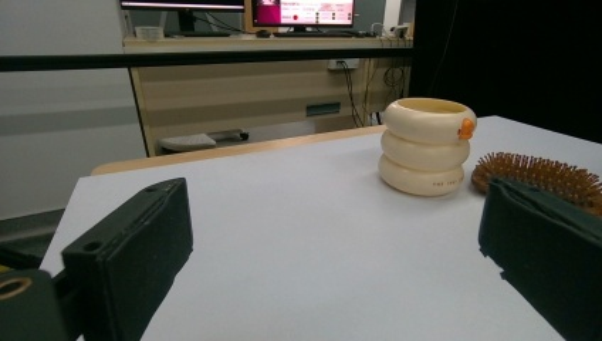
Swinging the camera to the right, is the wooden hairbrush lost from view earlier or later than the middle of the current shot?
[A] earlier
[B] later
B
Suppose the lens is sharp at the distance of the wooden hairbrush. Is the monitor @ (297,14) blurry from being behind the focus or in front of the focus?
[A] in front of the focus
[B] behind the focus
B
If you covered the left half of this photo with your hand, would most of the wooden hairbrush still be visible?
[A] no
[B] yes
B
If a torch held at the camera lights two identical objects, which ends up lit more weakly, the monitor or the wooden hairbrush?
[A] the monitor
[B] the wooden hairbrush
A
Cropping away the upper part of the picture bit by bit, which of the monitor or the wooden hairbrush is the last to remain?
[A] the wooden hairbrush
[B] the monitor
A
